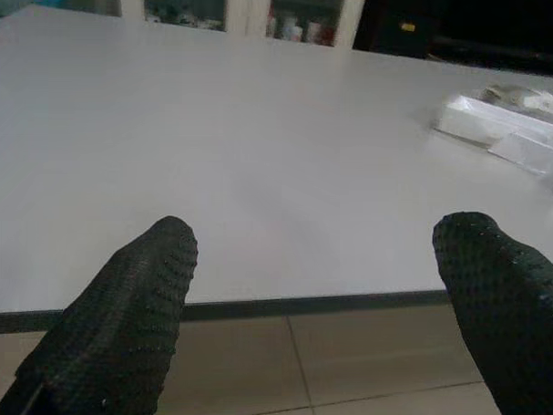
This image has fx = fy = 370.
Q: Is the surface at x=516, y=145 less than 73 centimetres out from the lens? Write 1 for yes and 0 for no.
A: 1
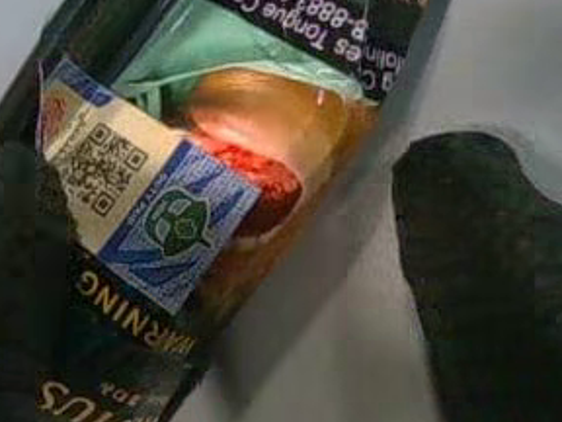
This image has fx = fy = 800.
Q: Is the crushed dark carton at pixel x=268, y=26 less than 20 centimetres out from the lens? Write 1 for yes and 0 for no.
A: 1
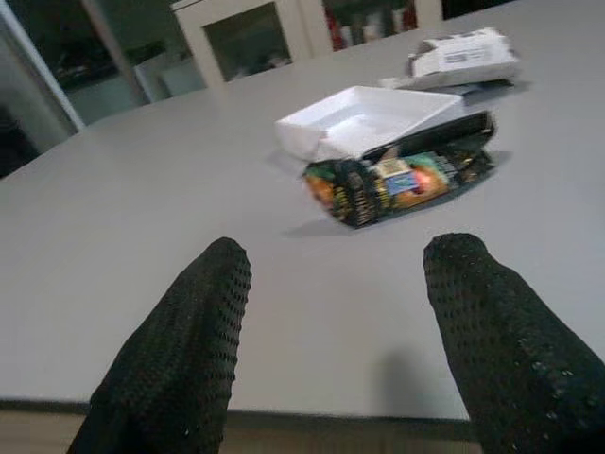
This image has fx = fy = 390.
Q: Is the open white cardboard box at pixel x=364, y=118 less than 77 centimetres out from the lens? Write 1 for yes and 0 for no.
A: 1
